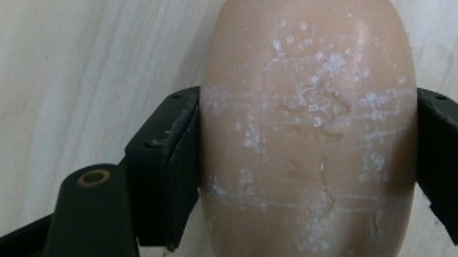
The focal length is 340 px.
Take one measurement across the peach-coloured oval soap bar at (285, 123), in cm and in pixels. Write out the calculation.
Physical span ≈ 5.1 cm
Edges: (203, 123), (414, 123)
Span in the image = 414 - 203 = 211 px
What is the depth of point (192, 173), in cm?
8.1
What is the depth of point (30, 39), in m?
0.118
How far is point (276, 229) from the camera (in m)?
0.074
